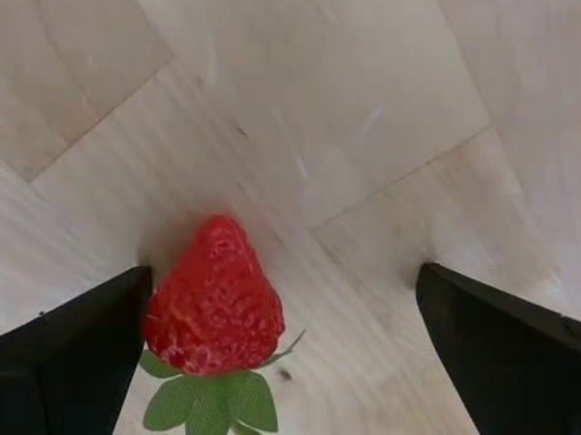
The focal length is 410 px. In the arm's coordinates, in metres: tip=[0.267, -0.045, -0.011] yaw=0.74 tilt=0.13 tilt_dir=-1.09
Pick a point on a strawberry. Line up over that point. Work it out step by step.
Strawberry: at (214, 303)
Spot straight below the gripper: (284, 281)
Gap right in the image ≈ -0.017 m
Gap up in the image ≈ 0.009 m (measured parallel to the ground, though from here the point appears below the landing spot)
Image right, in the arm's axes = (cos(yaw), sin(yaw)) = (cos(0.74), sin(0.74)) = (0.738, 0.674)
Image up, in the arm's axes = (-sin(yaw), cos(yaw)) = (-0.674, 0.738)
Move = gap right * image right + gap up * image up = -0.017 * (0.738, 0.674) + 0.009 * (-0.674, 0.738) = (-0.019, -0.005) m
Goal = tip + move = (0.267, -0.045) + (-0.019, -0.005) = (0.248, -0.050) m
Length of the move = sqrt((-0.019)^2 + (-0.005)^2) = 0.01965 m
Lined up before moving (within 0.02 m)? 0.01965 < 0.02, so yes
